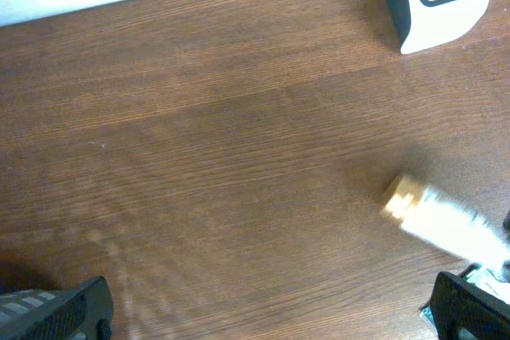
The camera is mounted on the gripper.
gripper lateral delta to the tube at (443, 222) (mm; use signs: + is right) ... 189
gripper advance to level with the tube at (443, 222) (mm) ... 231
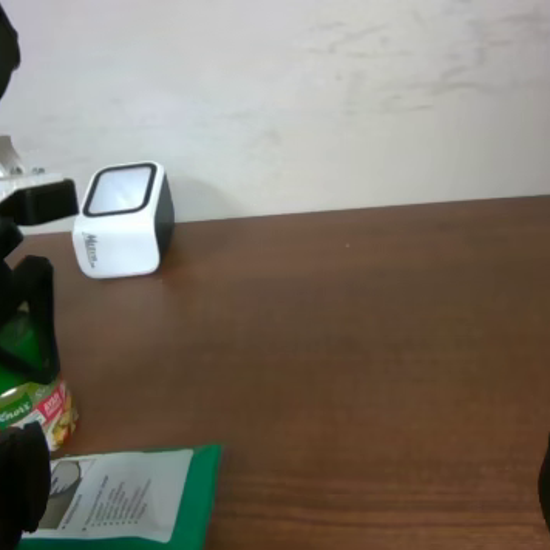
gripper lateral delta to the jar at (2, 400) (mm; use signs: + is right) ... -163
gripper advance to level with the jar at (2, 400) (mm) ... 160
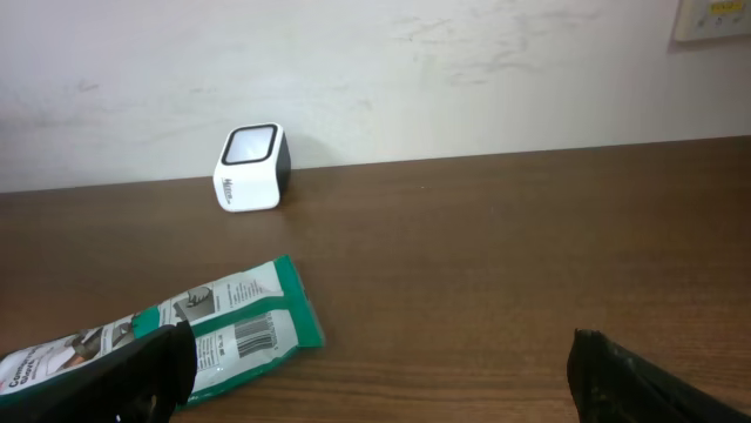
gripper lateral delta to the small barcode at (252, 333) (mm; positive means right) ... -99
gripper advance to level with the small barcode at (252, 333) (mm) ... 170
